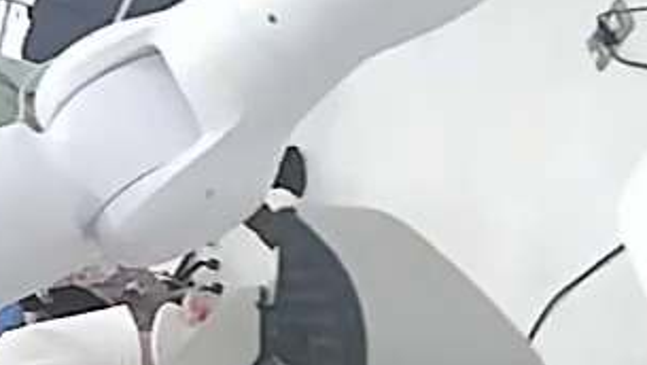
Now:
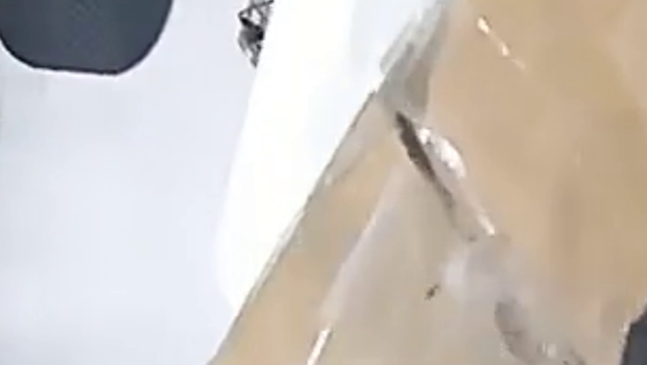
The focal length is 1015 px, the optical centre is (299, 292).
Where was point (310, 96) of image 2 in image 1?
out of view
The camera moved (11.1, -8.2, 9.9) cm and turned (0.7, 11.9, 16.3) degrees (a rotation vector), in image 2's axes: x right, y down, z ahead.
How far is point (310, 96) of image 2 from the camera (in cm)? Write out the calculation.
In image 1: out of view, so can't triangulate
Depth by eye: about 54.7 cm
